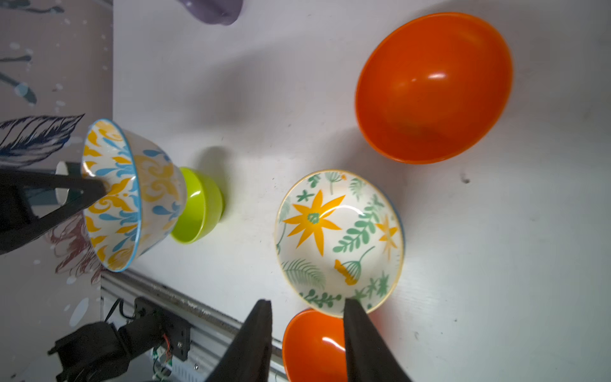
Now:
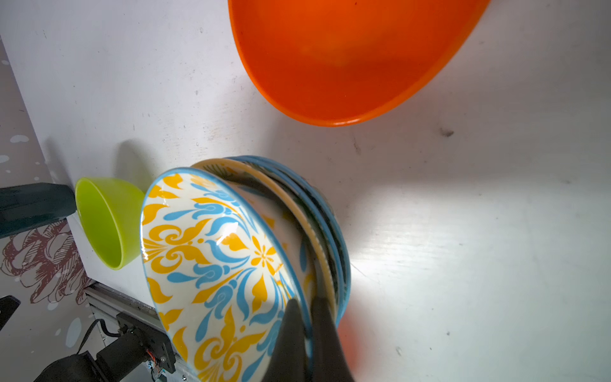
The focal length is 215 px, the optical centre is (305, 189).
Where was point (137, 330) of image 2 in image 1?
[157, 314]
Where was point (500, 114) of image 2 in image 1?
[496, 176]
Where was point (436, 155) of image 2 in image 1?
[457, 194]
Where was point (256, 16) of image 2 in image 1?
[367, 98]
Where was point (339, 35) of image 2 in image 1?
[407, 115]
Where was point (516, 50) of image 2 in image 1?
[506, 144]
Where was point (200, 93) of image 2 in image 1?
[292, 126]
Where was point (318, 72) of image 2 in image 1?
[393, 133]
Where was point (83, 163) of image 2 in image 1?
hidden
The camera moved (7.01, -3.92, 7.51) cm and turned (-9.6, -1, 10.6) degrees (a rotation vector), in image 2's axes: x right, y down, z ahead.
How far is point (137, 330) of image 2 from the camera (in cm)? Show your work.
Match in image 1: (157, 314)
Lens distortion: small, but non-square pixels can throw off triangulation
Depth by eye: about 41.3 cm
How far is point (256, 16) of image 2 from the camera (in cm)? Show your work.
Match in image 1: (367, 98)
Lens distortion: small, but non-square pixels can throw off triangulation
Depth by eye: about 11.4 cm
